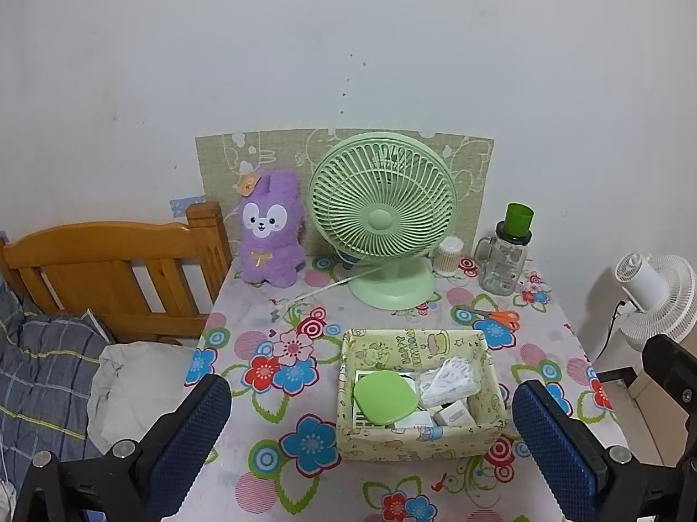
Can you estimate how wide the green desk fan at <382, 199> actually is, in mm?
211 mm
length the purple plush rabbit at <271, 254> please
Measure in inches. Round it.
9 in
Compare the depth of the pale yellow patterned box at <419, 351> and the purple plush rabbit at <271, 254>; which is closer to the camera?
the pale yellow patterned box
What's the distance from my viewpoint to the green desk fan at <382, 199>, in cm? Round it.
44 cm
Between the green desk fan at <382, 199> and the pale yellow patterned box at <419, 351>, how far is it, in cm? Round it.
22 cm
